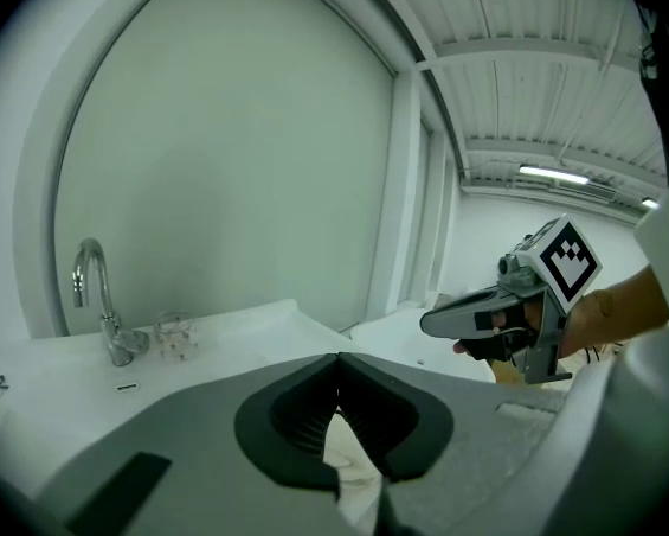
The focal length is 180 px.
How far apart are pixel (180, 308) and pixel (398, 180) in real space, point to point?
55.7 inches

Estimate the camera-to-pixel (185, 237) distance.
17.5 inches

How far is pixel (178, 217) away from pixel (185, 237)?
2.5 inches

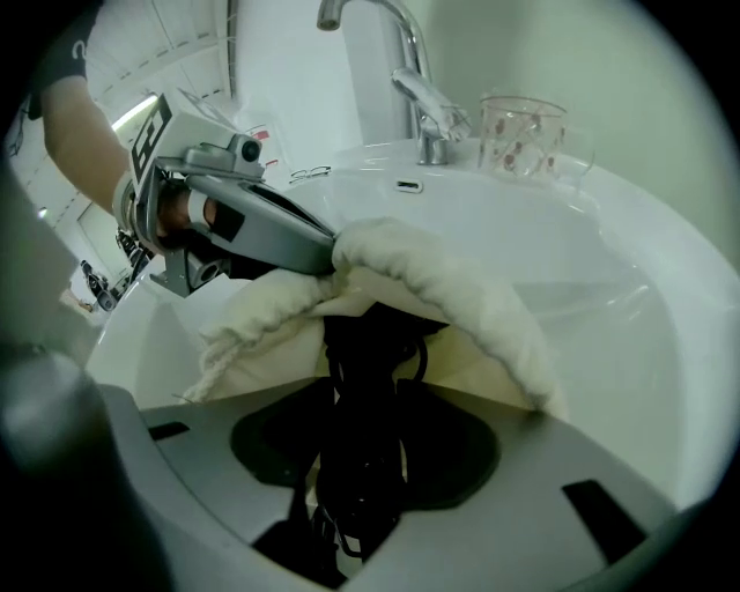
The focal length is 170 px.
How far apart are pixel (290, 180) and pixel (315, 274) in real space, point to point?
21.6 inches

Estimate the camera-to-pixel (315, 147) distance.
22.4 inches

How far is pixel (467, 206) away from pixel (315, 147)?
28.0 inches

